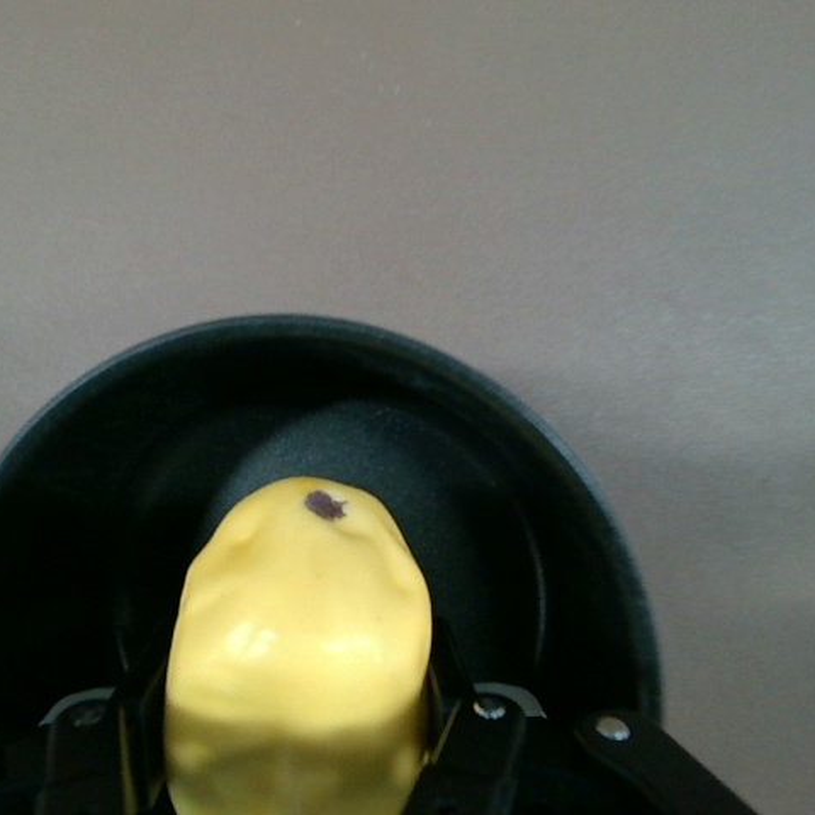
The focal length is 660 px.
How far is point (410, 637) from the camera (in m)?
0.124
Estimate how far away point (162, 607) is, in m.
0.222
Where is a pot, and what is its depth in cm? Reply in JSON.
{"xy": [21, 561], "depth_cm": 17.6}
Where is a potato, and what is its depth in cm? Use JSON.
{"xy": [297, 654], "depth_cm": 11.5}
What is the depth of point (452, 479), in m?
0.218
